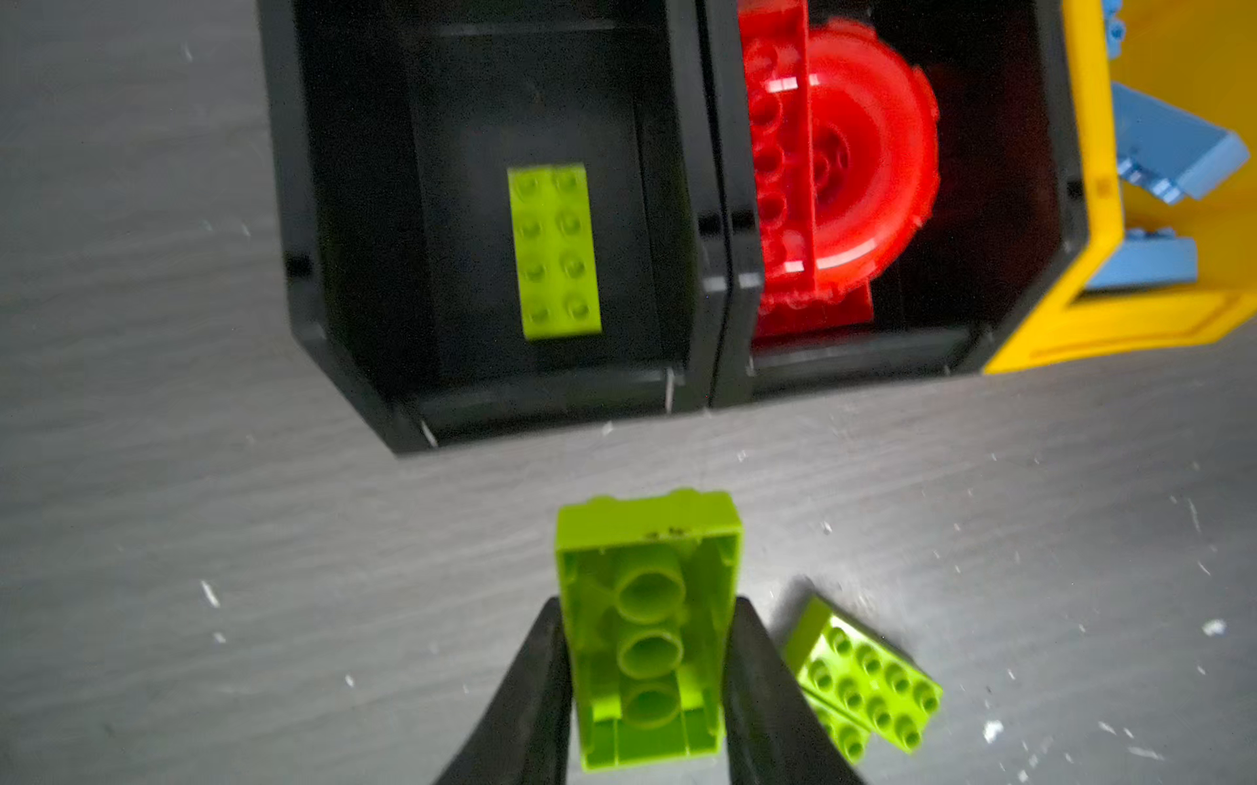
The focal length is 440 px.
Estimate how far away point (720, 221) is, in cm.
12.7
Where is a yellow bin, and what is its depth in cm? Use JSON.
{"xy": [1163, 58], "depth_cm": 19.8}
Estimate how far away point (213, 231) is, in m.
0.19
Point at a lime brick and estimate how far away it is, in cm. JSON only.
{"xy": [552, 222], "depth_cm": 17.7}
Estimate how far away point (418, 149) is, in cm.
19.0
